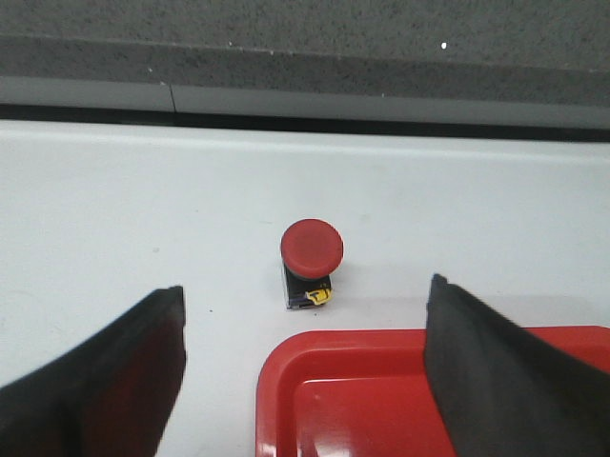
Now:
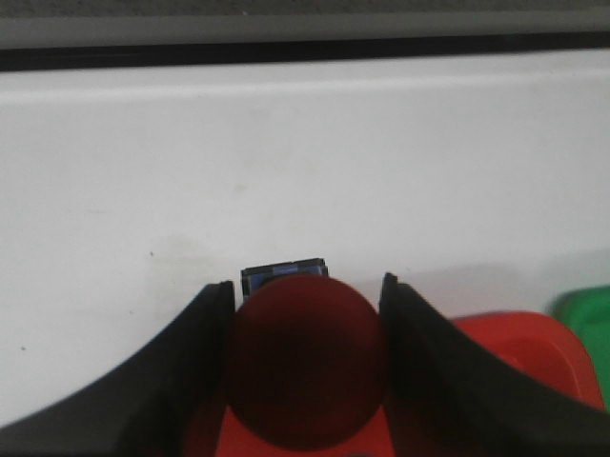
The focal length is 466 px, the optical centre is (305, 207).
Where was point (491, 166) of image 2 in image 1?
[562, 221]
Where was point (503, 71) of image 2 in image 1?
[568, 154]
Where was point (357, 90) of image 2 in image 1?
[453, 159]
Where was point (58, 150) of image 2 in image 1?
[242, 181]
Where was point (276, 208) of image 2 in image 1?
[392, 235]
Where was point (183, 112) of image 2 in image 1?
[326, 163]
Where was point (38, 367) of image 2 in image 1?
[220, 324]
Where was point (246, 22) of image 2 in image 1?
[382, 102]
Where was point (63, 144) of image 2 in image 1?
[245, 177]
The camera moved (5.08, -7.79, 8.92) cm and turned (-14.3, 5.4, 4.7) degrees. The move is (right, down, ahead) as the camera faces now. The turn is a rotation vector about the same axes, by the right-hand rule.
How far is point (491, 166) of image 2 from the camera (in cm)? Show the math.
Match in image 1: (562, 221)
Lens distortion: small
Without the rotation = (562, 221) rotated by (14.3, -5.4, -4.7) degrees = (509, 86)
Shift in y = 86 - 166 = -80 px
Pixels from centre = 86 - 207 = -121 px
Depth = (focal length * move down - pixels from centre * move ahead) / shift = (466 * (-7.79) - (-121) * 8.92) / (-80) = (-3630.14 - (-1079.32)) / (-80) = -2550.82 / (-80) = 31.9 cm
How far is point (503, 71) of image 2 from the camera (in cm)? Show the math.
Match in image 1: (568, 154)
Lens distortion: small
Without the rotation = (568, 154) rotated by (14.3, -5.4, -4.7) degrees = (518, 15)
Shift in y = 15 - 71 = -56 px
Pixels from centre = 15 - 207 = -192 px
Depth = (focal length * move down - pixels from centre * move ahead) / shift = (466 * (-7.79) - (-192) * 8.92) / (-56) = (-3630.14 - (-1712.64)) / (-56) = -1917.5 / (-56) = 34.2 cm
